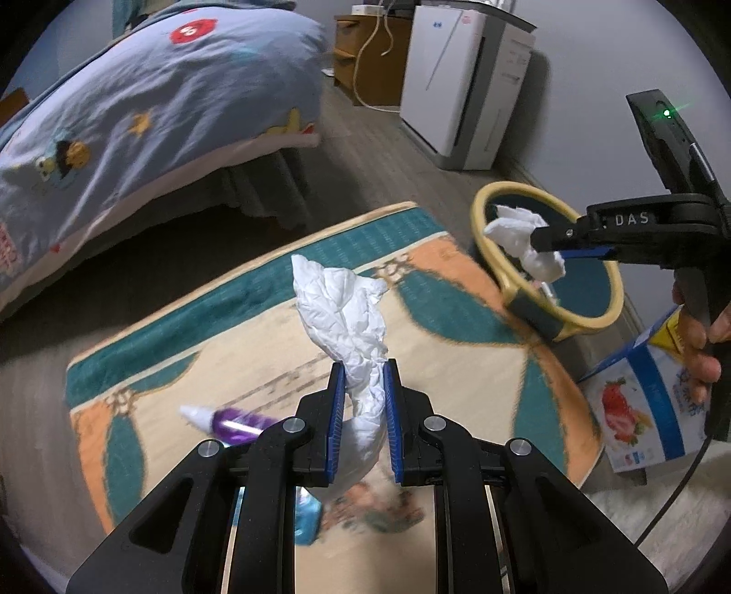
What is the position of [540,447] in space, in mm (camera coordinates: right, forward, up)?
(165, 202, -137)

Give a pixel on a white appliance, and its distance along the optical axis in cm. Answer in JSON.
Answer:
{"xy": [462, 82], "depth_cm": 58.1}

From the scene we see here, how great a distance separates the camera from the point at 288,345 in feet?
0.802

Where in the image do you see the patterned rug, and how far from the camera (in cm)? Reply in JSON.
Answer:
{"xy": [283, 320], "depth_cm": 25.7}

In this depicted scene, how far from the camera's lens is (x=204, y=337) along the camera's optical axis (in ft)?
0.778

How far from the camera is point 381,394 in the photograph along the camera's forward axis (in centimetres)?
11.5

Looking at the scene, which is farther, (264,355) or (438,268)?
(438,268)

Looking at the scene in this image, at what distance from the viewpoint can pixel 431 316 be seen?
0.884 feet

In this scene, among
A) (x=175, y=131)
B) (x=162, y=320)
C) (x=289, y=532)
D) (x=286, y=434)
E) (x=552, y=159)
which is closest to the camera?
(x=289, y=532)

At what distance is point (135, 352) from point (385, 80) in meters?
1.411

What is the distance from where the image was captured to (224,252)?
585mm

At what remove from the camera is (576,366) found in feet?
1.648

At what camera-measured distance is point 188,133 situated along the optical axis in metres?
0.275

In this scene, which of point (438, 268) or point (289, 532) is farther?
point (438, 268)

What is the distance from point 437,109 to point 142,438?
1.038 metres

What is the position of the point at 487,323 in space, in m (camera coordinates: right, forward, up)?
(0.124, 0.269, -0.022)

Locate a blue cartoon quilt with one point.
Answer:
(151,119)

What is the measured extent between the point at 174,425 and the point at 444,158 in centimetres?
95.6

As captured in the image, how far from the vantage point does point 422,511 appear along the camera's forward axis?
0.175 metres

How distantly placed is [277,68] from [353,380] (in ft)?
1.239

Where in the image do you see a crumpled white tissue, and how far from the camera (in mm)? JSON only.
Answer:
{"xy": [346, 311], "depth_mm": 140}
